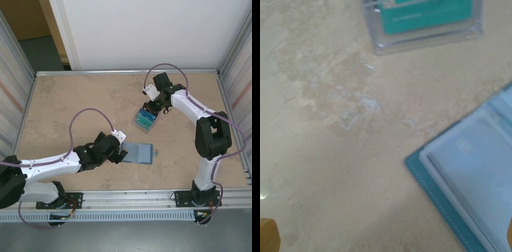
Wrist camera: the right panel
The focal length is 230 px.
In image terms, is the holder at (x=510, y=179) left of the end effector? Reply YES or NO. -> NO.
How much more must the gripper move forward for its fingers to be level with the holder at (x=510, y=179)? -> 72 millimetres.
